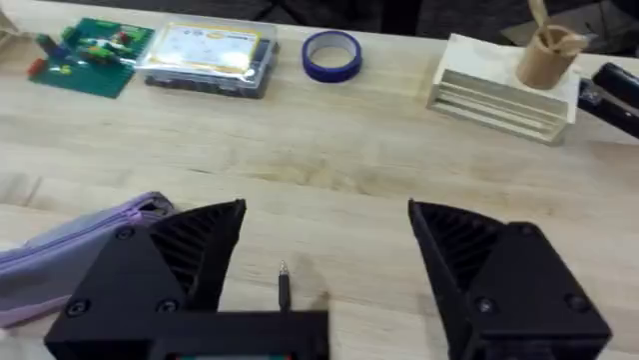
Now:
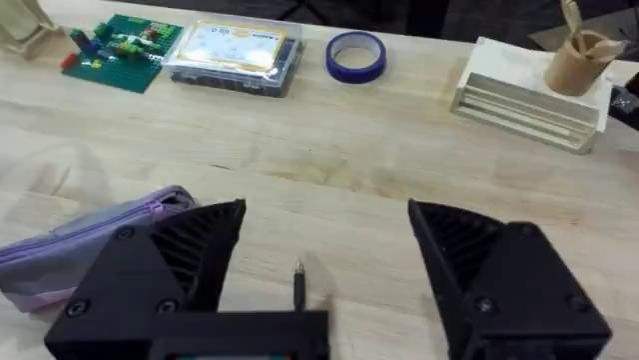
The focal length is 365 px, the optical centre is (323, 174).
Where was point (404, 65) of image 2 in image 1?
[381, 63]
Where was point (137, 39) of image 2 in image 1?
[107, 43]
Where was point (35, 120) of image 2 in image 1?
[1, 129]
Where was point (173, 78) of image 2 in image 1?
[146, 82]
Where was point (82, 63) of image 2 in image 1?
[50, 69]
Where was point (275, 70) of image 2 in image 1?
[251, 71]
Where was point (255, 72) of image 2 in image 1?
[231, 74]
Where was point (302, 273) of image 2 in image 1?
[286, 275]
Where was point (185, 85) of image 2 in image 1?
[159, 89]
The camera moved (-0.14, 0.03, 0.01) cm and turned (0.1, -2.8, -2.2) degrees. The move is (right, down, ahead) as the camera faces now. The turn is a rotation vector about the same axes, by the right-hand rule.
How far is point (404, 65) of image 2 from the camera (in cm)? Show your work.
Match in image 1: (381, 63)
Lens distortion: small
With the camera's turn undone = (381, 63) rotated by (-0.1, 2.8, 2.2) degrees = (404, 65)
Parallax in x = 404 - 404 = 0 px, too small to triangulate
Depth by eye ≈ 59.2 cm
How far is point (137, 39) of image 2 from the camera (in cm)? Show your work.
Match in image 1: (107, 43)
Lens distortion: small
With the camera's turn undone = (107, 43) rotated by (-0.1, 2.8, 2.2) degrees = (136, 40)
Parallax in x = 136 - 137 = -1 px, too small to triangulate
Depth by eye ≈ 61.9 cm
